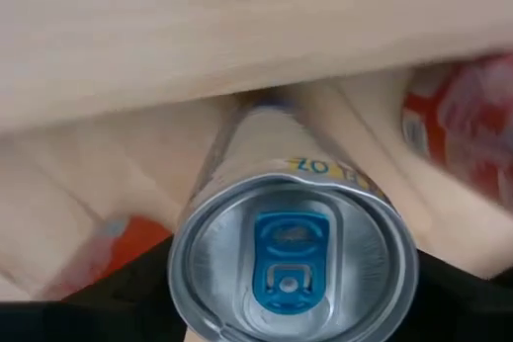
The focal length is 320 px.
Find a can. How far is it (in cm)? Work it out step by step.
Location: (294, 262)
Opposite edges: (206, 338), (361, 172)
Size in pixels = √((361 − 206)² + (338 − 172)²) = 227 px
Real size ≈ 4.9 cm
Depth = focal length × real size / size in pixels = 320 × 4.9 / 227 = 6.9 cm
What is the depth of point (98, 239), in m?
0.176
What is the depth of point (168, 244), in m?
0.087
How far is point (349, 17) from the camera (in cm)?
13.0
